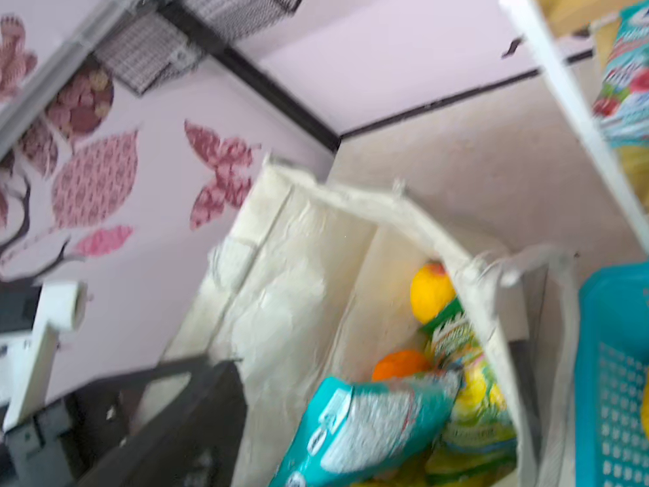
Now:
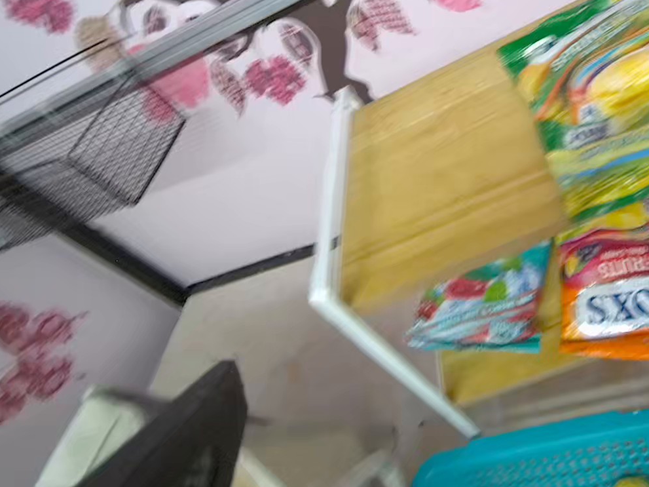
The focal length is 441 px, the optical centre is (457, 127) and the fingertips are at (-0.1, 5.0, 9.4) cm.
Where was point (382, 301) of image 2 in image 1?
[586, 11]
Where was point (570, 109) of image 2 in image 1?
out of view
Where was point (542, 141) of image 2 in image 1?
out of view
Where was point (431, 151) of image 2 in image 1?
out of view
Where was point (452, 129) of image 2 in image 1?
out of view
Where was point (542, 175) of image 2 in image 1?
out of view
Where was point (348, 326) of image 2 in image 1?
[545, 50]
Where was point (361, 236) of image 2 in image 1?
out of view
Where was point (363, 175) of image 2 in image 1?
out of view
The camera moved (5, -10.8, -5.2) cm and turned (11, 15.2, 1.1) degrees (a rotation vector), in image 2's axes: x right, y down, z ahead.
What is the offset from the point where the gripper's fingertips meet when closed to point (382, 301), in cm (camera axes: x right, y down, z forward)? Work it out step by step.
Same point in image 1: (586, 11)
Lens distortion: small, but non-square pixels can throw off triangulation
Estimated depth: about 26.7 cm
Right of the camera: about -4.6 cm
Down from the camera: about 9.9 cm
Offset = (right, down, depth) - fingertips = (-4.6, 9.9, 26.7) - (-0.1, 5.0, 9.4) = (-4.5, 4.9, 17.3) cm
Would closing now pinch that exact spot? no
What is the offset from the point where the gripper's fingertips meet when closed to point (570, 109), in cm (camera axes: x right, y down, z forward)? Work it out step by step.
Same point in image 1: out of view, so can't triangulate
Estimated depth: about 27.2 cm
Right of the camera = (x - centre x) * depth / focal length = (570 - 457) * 27.2 / 441 = 7.0 cm
Down from the camera = (y - centre y) * depth / focal length = (109 - 127) * 27.2 / 441 = -1.1 cm
Offset = (right, down, depth) - fingertips = (7.0, -1.1, 27.2) - (-0.1, 5.0, 9.4) = (7.1, -6.1, 17.8) cm
Would closing now pinch that exact spot? no
